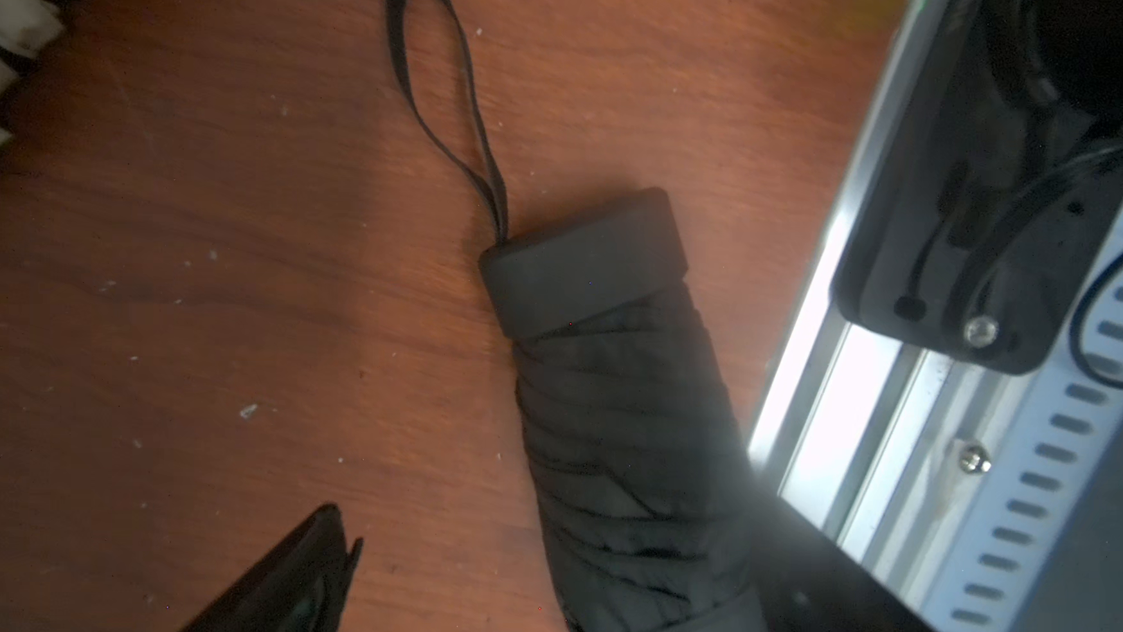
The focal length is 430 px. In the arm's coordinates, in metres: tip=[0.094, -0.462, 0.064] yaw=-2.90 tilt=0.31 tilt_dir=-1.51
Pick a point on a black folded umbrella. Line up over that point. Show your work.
Black folded umbrella: pixel (621, 405)
Going straight down, the gripper lands at: (550, 450)
Gap right in the picture ≈ 0.019 m
Gap up in the picture ≈ 0.012 m
Picture right, in the arm's axes = (cos(yaw), sin(yaw)) = (cos(-2.90), sin(-2.90)) = (-0.971, -0.239)
Picture up, in the arm's axes = (-sin(yaw), cos(yaw)) = (0.239, -0.971)
Move = gap right × picture right + gap up × picture up = 0.019 × (-0.971, -0.239) + 0.012 × (0.239, -0.971) = (-0.016, -0.016) m
Target = tip + move = (0.094, -0.462) + (-0.016, -0.016) = (0.078, -0.478) m
Distance to move = √((-0.016)² + (-0.016)²) = 0.023 m
Lined up already (within 0.02 m)? 0.023 ≥ 0.02, so no
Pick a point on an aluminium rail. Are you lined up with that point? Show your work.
Aluminium rail: pixel (808, 405)
Going straight down, the gripper lands at: (550, 450)
Gap right in the picture ≈ 0.090 m
Gap up in the picture ≈ -0.003 m
Picture right, in the arm's axes = (cos(yaw), sin(yaw)) = (cos(-2.90), sin(-2.90)) = (-0.971, -0.239)
Picture up, in the arm's axes = (-sin(yaw), cos(yaw)) = (0.239, -0.971)
Move = gap right × picture right + gap up × picture up = 0.090 × (-0.971, -0.239) + (-0.003) × (0.239, -0.971) = (-0.088, -0.019) m
Target = tip + move = (0.094, -0.462) + (-0.088, -0.019) = (0.006, -0.481) m
Distance to move = √((-0.088)² + (-0.019)²) = 0.090 m
Lined up (within 0.02 m)? 0.090 ≥ 0.02, so no
